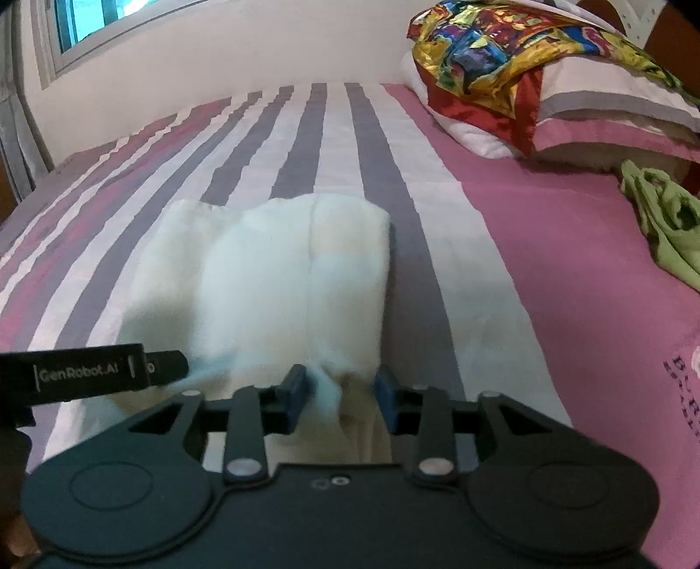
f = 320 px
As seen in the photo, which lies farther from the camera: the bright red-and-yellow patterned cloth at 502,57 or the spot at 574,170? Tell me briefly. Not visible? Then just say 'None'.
The spot at 574,170 is more distant.
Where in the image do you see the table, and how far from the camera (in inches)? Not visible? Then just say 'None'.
None
